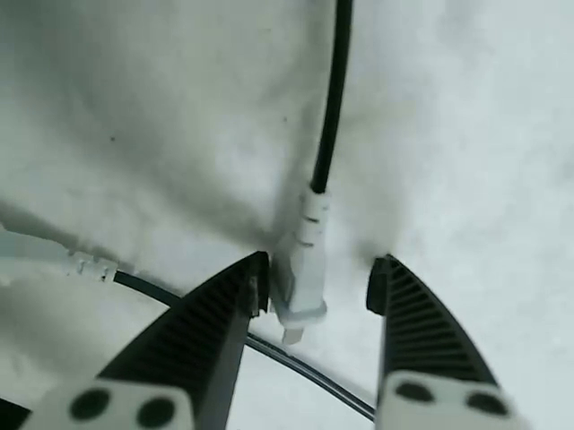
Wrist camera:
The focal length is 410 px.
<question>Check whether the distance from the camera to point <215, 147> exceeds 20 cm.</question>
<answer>No</answer>
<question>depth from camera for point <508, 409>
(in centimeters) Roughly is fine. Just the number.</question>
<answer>7</answer>
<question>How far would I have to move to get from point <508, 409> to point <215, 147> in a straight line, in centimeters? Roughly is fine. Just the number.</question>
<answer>9</answer>
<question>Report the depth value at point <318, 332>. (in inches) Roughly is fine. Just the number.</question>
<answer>6</answer>
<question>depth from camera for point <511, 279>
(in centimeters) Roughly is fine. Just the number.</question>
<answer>13</answer>
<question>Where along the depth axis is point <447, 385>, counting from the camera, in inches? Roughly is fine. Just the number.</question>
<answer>3</answer>
